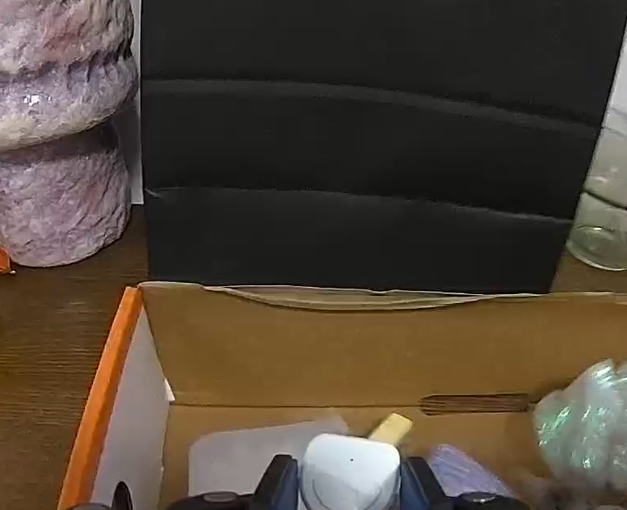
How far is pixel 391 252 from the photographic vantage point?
0.357 meters

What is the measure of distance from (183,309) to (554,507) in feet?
0.602

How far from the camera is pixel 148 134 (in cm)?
31.8

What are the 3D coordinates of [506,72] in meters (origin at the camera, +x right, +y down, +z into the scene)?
(0.100, -0.098, 0.298)

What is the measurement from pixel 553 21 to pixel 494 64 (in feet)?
0.132

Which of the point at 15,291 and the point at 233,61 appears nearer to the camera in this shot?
the point at 233,61

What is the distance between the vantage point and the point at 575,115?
0.999ft

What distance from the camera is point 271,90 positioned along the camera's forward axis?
310mm

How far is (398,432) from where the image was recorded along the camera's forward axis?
0.818 ft

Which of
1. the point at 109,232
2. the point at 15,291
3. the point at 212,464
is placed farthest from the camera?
the point at 109,232

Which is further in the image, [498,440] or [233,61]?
[233,61]

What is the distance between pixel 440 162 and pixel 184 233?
0.151 m

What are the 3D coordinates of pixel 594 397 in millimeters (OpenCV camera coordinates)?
(119, 59, 232)

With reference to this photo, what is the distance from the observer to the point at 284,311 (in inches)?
10.10

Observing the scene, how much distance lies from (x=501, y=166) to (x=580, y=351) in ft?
0.367

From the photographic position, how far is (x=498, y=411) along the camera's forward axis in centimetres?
28.8

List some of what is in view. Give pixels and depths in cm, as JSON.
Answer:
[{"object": "purple vase", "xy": [31, 81], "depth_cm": 30.1}, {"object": "black paper bag", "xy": [387, 40], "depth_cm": 29.6}, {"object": "small white earbud case", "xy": [351, 485], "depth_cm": 14.1}, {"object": "open cardboard box", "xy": [274, 339], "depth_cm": 26.4}]

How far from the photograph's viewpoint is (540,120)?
1.013ft
